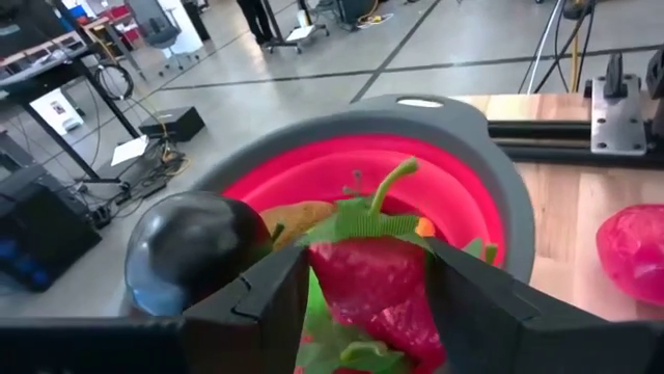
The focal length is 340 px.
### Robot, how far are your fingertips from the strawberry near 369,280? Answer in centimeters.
1.7

